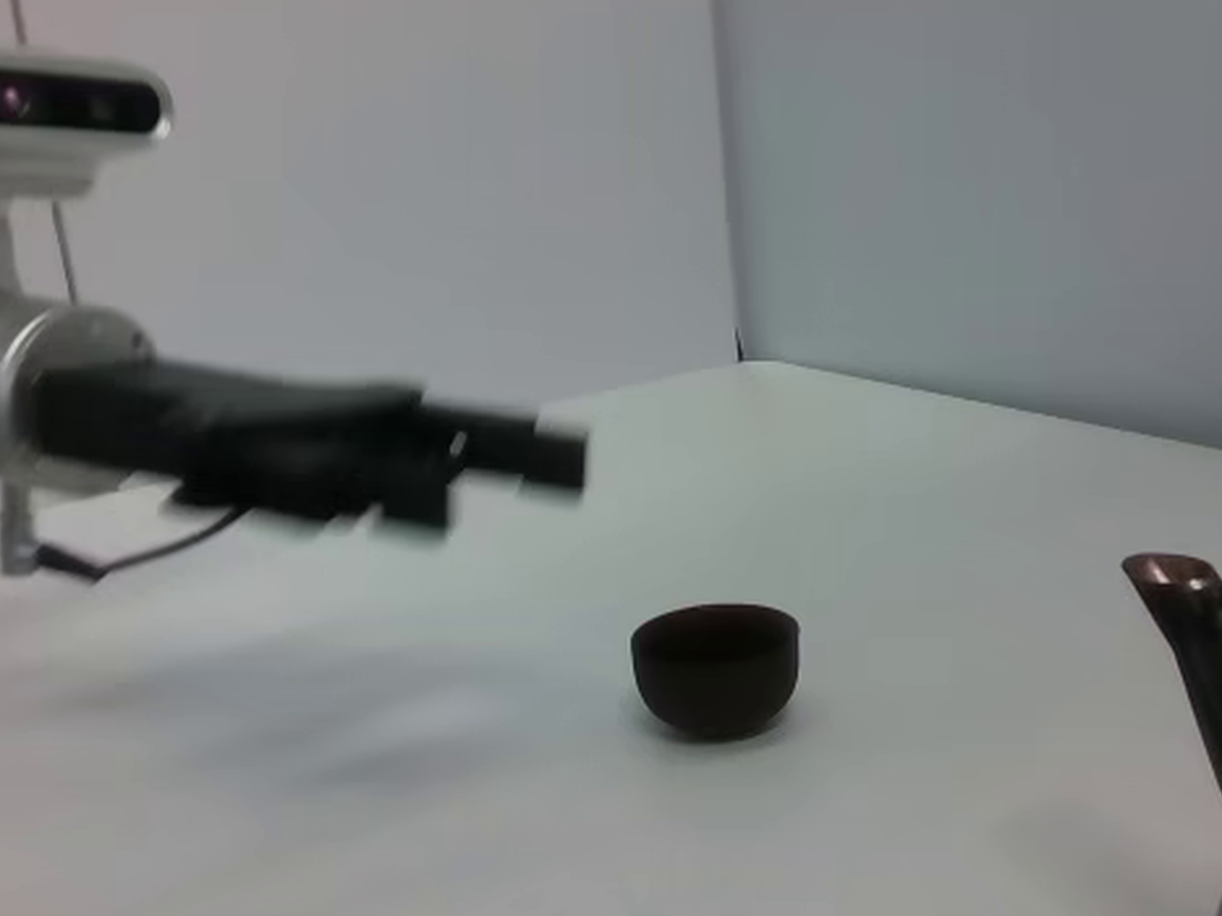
<question>Planning a pinch grasp on the teacup: how wide is it, in mm?</question>
<answer>Something like 48 mm.</answer>
<question>Give me the depth of the spout. Use mm.</question>
<answer>About 292 mm.</answer>
<question>Please determine how far apart the teacup near (715, 666) and the spout near (1218, 634) are. Use mm.</question>
<answer>Best guess: 186 mm.</answer>
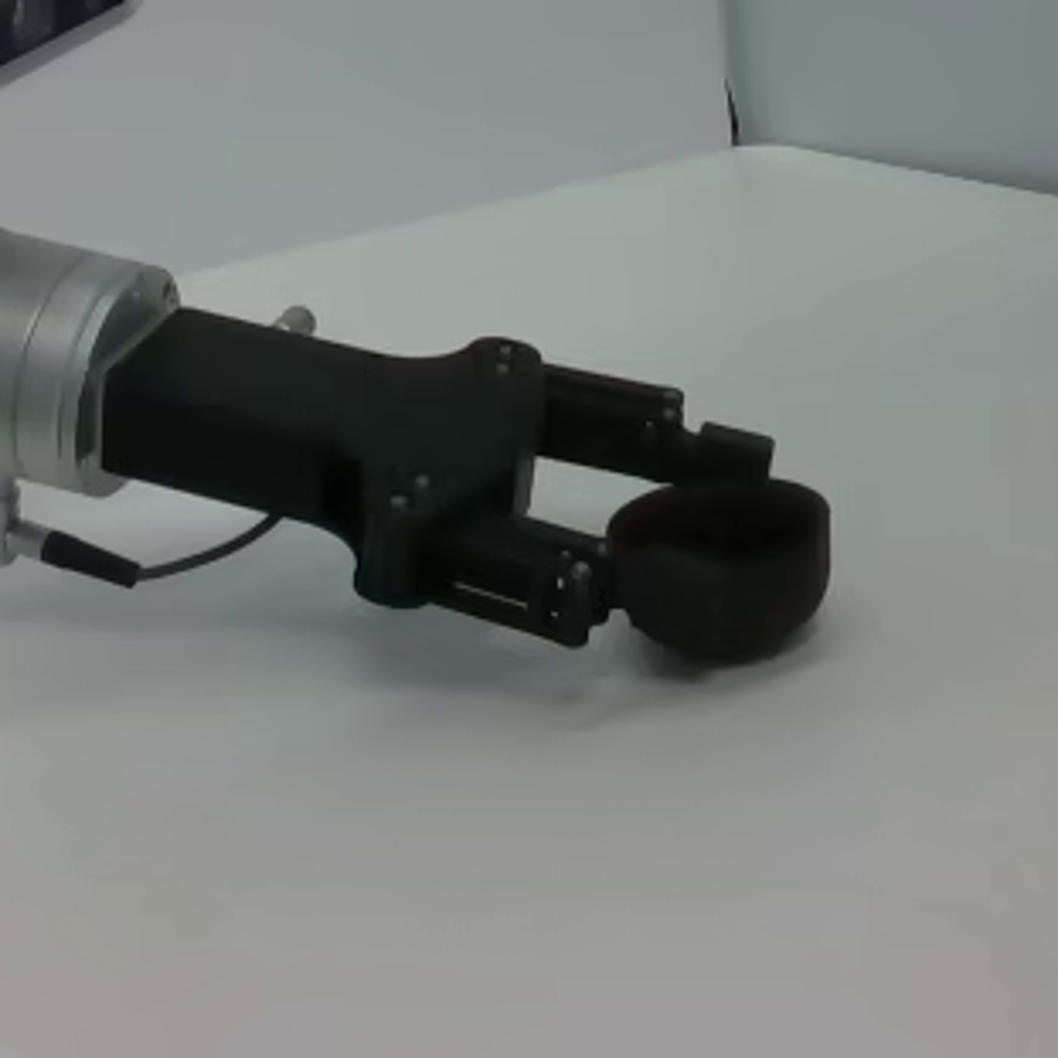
<question>Give me the depth of the teacup. Use mm.</question>
<answer>About 448 mm.</answer>
